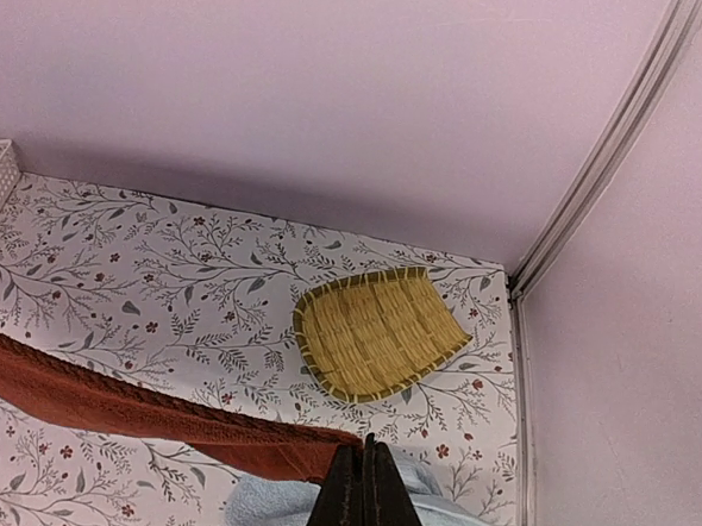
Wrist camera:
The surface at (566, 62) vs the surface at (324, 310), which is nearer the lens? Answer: The surface at (566, 62)
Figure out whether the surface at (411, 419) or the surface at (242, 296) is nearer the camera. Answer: The surface at (411, 419)
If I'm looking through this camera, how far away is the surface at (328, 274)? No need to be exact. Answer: 580 mm
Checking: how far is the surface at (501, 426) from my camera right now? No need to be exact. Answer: 467 mm
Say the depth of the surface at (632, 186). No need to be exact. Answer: 394 mm
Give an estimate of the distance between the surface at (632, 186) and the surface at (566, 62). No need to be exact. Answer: 164 mm
